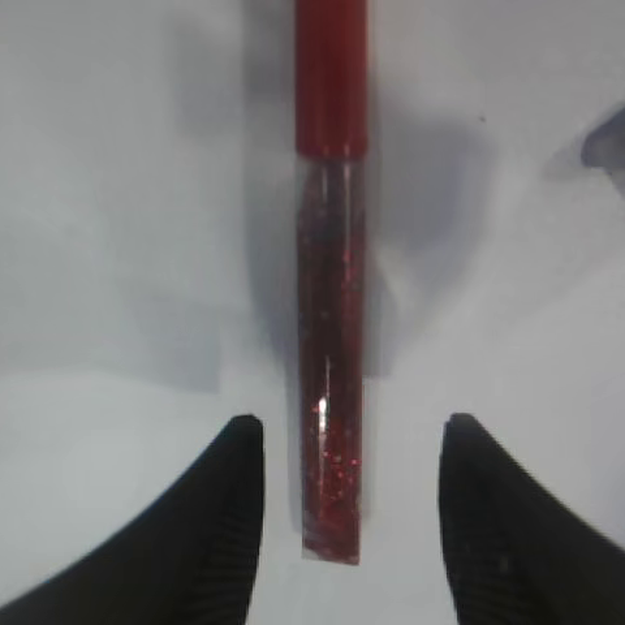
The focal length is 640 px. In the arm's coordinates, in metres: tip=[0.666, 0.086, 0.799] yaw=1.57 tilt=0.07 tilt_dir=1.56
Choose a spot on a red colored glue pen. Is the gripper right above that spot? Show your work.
Red colored glue pen: at (331, 29)
Going straight down, the gripper lands at: (347, 406)
Offset right in the picture: about -0.003 m
Offset up in the picture: about 0.075 m
Picture right, in the arm's axes = (cos(yaw), sin(yaw)) = (cos(1.57), sin(1.57)) = (0.001, 1.000)
Picture up, in the arm's axes = (-sin(yaw), cos(yaw)) = (-1.000, 0.001)
Move = offset right * picture right + offset up * picture up = -0.003 * (0.001, 1.000) + 0.075 * (-1.000, 0.001) = (-0.075, -0.003) m
Goal = tip + move = (0.666, 0.086) + (-0.075, -0.003) = (0.591, 0.083) m
Distance to move = sqrt((-0.075)^2 + (-0.003)^2) = 0.075 m
Lined up (within 0.02 m)? 0.075 >= 0.02, so no
